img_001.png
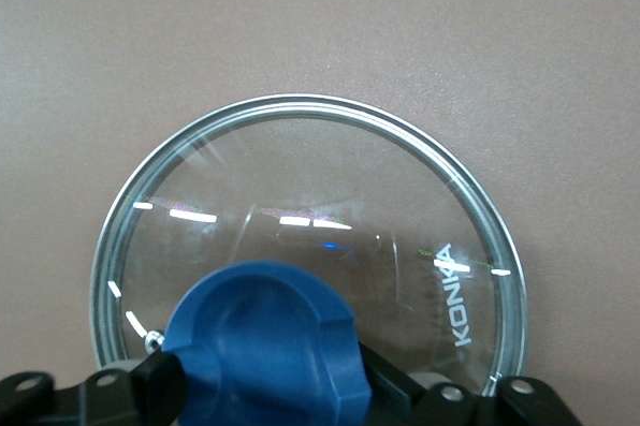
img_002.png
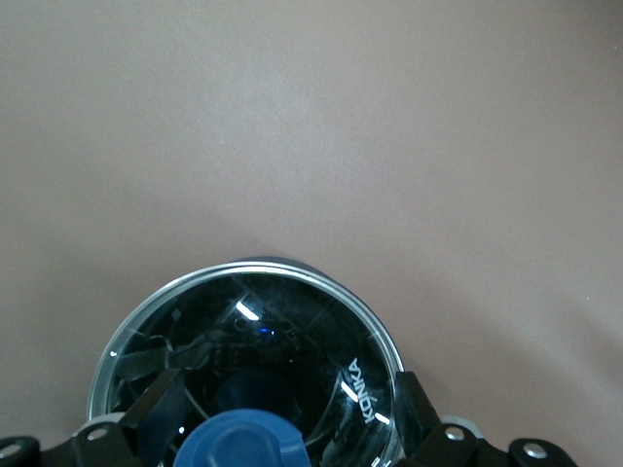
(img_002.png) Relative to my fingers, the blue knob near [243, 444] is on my left.
